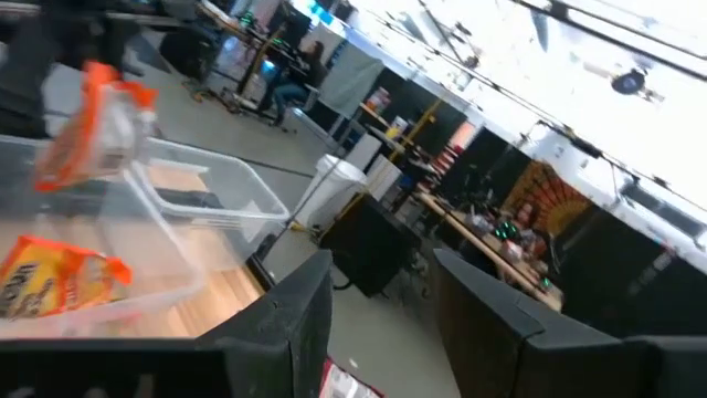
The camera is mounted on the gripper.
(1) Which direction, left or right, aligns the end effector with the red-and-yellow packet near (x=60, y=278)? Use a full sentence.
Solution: Relative to the gripper, the red-and-yellow packet near (x=60, y=278) is on the left.
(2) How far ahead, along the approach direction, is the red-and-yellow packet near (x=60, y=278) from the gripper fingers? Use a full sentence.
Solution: The forward distance from the fingertips along the tool axis to the red-and-yellow packet near (x=60, y=278) is 18.4 cm.
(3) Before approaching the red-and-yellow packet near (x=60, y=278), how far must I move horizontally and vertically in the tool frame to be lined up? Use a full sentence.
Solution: To line the gripper up with the red-and-yellow packet near (x=60, y=278) in its own frame, it should move 27.8 cm to the left and 12.5 cm down.
